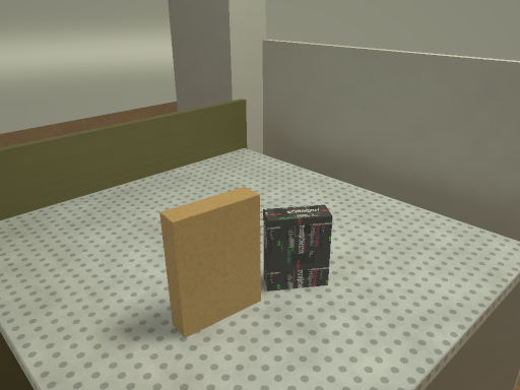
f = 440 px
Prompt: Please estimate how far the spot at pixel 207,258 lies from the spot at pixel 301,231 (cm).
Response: 16.0

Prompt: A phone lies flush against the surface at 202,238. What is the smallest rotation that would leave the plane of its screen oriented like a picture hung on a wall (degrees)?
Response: 0

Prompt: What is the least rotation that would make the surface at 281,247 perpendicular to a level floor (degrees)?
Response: 0

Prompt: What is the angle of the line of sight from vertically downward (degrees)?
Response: 66

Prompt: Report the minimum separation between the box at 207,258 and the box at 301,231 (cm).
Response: 2.3

